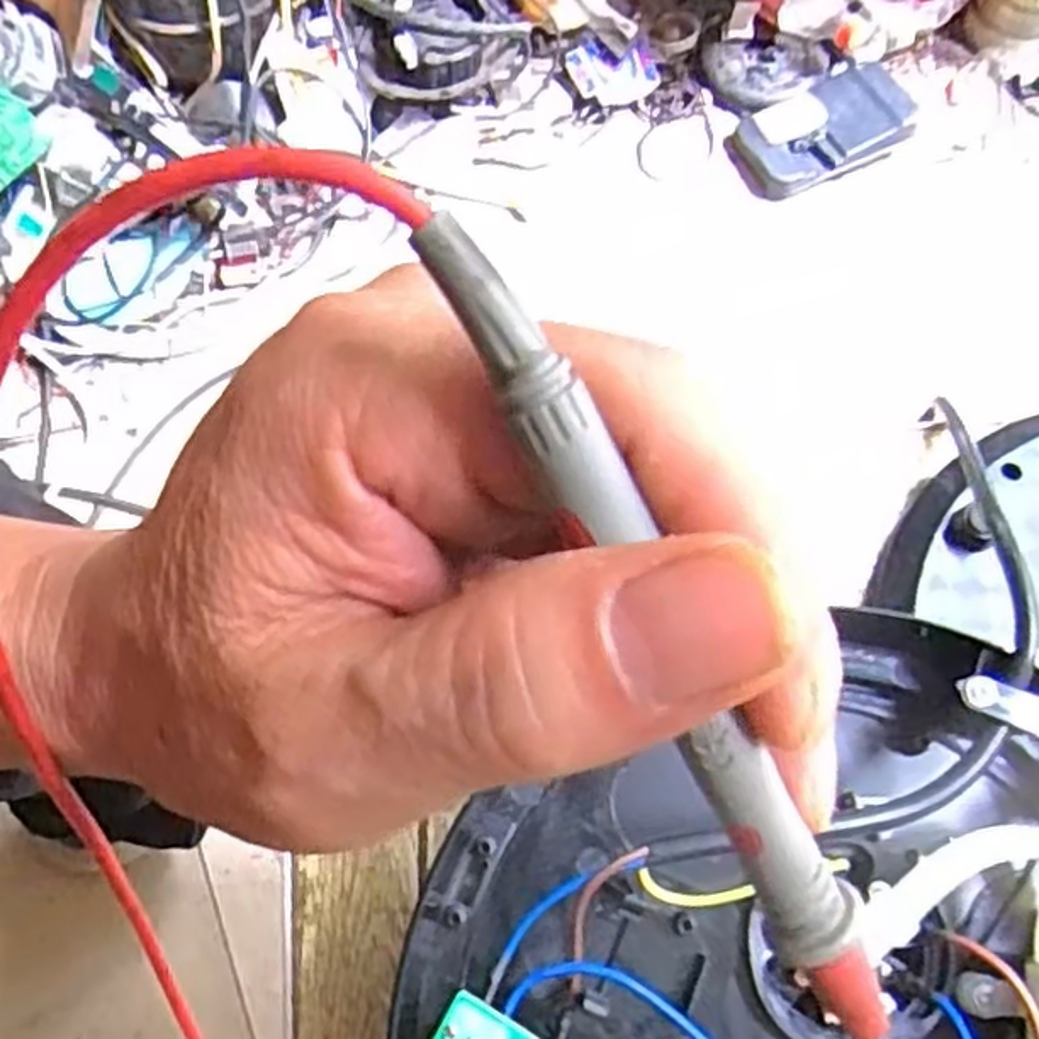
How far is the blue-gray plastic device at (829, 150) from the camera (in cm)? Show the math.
Edge pixels: (743, 173), (904, 89)
Actual size ~ 18.3 cm
Size in the image = sqrt((904 - 743)**2 + (173 - 89)**2) = 182 px
Focal length ~ 1010 px
Distance from the camera = focal length * actual size / size in the image = 1010 * 18.3 / 182 = 101.6 cm
